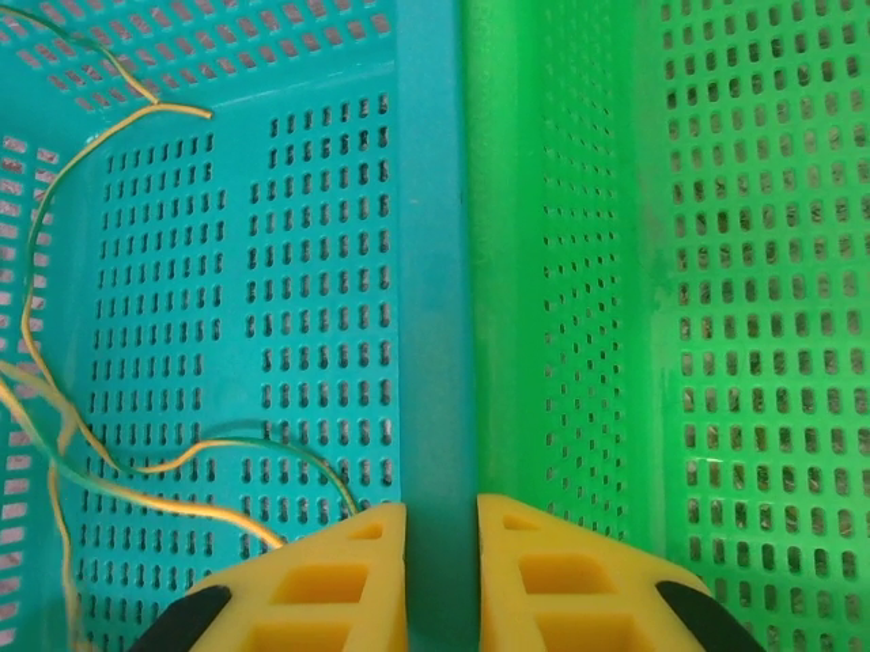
State whether the gripper appears to the left or right of the green basket @ (669, 163) in the photo.
A) right B) left
B) left

Horizontal direction for moving the teal basket @ (252, 265) to the green basket @ (669, 163)? (left/right)
A) right B) left
A) right

To head to the teal basket @ (252, 265), should the green basket @ (669, 163) move down or up in the image?
A) up B) down
B) down

